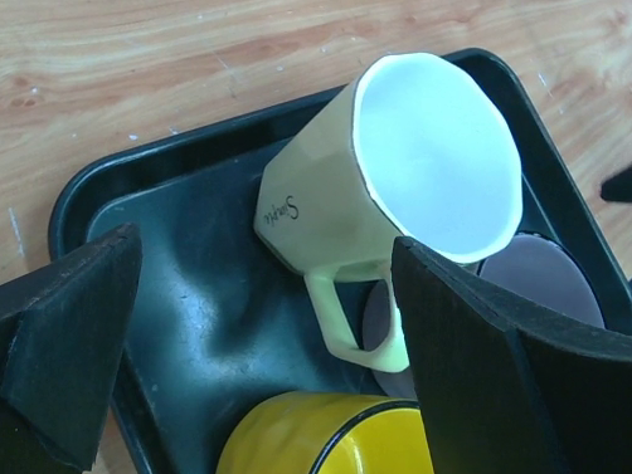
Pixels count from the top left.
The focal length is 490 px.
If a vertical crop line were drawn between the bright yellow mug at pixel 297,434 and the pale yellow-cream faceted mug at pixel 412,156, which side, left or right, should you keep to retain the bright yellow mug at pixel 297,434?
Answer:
left
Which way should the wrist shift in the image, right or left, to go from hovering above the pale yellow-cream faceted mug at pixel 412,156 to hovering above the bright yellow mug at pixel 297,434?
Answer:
left
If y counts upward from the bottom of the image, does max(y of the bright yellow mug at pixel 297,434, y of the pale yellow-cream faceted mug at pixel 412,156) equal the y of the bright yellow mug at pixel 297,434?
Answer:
no
